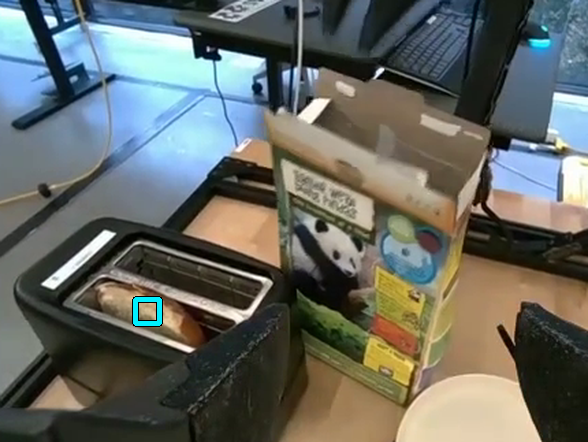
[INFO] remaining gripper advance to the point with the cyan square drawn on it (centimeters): 20.0
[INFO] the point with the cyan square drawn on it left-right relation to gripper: left
